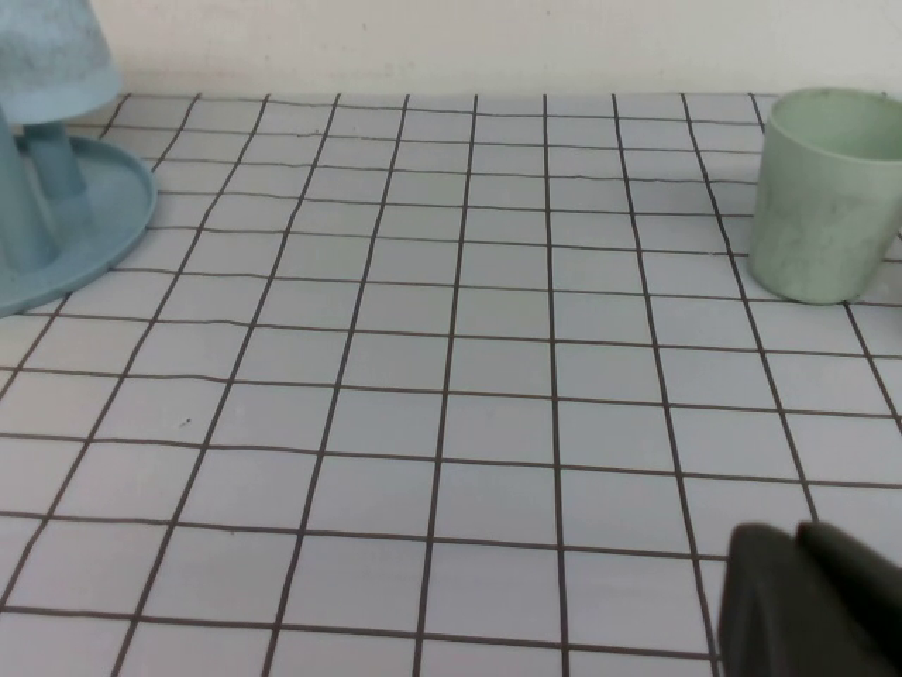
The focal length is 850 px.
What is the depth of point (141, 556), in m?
0.283
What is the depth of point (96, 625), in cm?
26.5
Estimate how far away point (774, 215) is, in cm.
37.4
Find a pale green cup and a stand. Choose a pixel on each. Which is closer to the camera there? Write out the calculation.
Pale green cup: pixel (825, 192), depth ≈ 35.1 cm
Stand: pixel (102, 212), depth ≈ 42.3 cm
Comparison: 35.1 < 42.3
Answer: pale green cup
